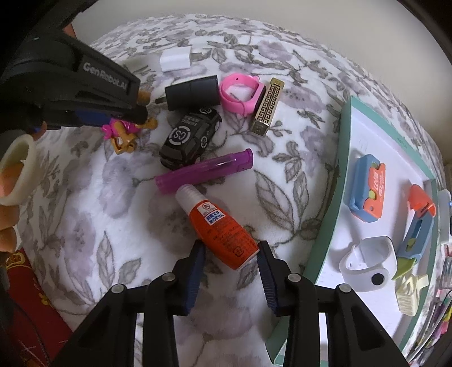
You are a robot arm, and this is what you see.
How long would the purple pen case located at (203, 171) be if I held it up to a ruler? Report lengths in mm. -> I make the purple pen case located at (203, 171) about 80 millimetres.
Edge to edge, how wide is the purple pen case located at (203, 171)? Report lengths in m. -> I'd say 0.017 metres.
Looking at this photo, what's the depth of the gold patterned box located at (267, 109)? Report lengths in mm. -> The depth is 148 millimetres.
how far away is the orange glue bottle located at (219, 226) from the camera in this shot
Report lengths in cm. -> Around 10.9 centimetres.
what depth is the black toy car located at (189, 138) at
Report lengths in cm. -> About 12.9 centimetres.
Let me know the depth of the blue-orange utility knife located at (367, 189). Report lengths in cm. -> The blue-orange utility knife located at (367, 189) sits about 12.7 centimetres away.
